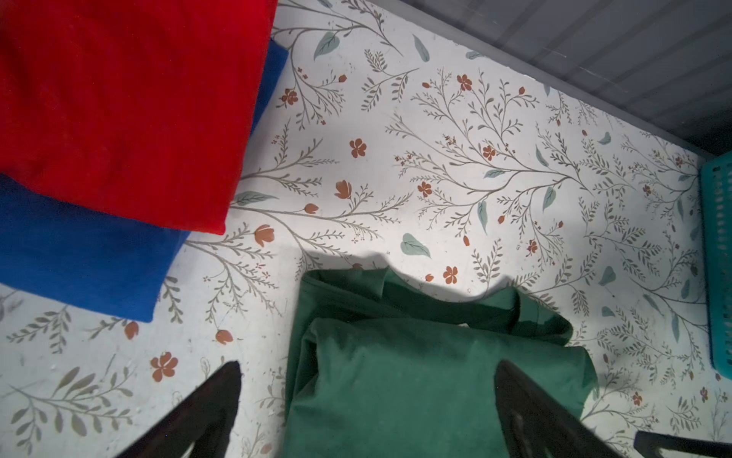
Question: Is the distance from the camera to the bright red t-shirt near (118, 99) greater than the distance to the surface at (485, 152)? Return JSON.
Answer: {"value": false}

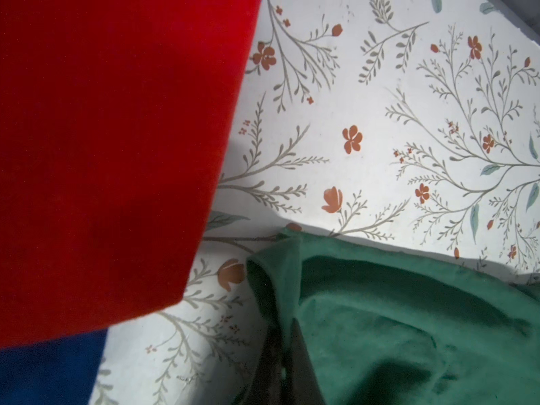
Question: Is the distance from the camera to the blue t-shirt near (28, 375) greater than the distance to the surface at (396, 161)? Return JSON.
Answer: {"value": false}

